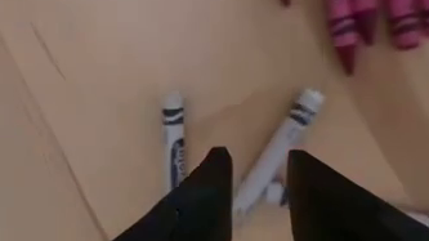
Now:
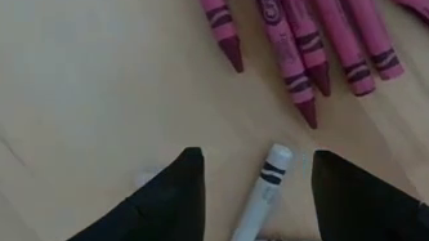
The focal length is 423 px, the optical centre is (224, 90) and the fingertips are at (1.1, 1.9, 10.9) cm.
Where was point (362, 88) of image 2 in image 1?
[406, 42]
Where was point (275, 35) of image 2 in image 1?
out of view
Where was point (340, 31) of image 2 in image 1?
out of view
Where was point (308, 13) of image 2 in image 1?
out of view
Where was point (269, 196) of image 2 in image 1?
[293, 137]
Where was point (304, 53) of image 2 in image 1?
out of view
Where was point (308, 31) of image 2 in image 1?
out of view
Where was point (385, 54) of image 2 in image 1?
out of view
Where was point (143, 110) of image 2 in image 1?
[184, 31]
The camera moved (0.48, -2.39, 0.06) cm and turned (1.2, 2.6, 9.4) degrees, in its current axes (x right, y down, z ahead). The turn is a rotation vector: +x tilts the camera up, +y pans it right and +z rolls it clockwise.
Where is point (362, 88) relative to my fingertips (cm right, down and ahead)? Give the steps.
Same point in image 1: (406, 42)
Lens distortion: small
With the camera's turn undone = (406, 42) rotated by (-1.2, -2.6, -9.4) degrees = (374, 25)
Parallax in y = 25 - 88 = -63 px
Pixels from centre = 25 - 90 = -65 px
Depth = (focal length · move down - pixels from centre · move ahead) / parallax = (423 · (-2.39) - (-65) · 0.06) / (-63) = (-1010.97 - (-3.9)) / (-63) = -1007.07 / (-63) = 16.0 cm
Right of the camera = (x - centre x) · depth / focal length = (362 - 224) · 16.0 / 423 = 5.2 cm
Down from the camera = (y - centre y) · depth / focal length = (88 - 90) · 16.0 / 423 = -0.1 cm
From the fingertips = (right, down, depth) - fingertips = (5.2, -0.1, 16.0) - (1.1, 1.9, 10.9) = (4.1, -2.0, 5.1) cm
Between the fingers? no
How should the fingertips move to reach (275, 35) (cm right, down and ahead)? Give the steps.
Same point in image 1: out of view, so can't triangulate
Estimated depth ≈ 15.2 cm
Right of the camera = (x - centre x) · depth / focal length = (275 - 224) · 15.2 / 423 = 1.8 cm
Down from the camera = (y - centre y) · depth / focal length = (35 - 90) · 15.2 / 423 = -2.0 cm
From the fingertips = (right, down, depth) - fingertips = (1.8, -2.0, 15.2) - (1.1, 1.9, 10.9) = (0.7, -3.9, 4.3) cm
Between the fingers? no
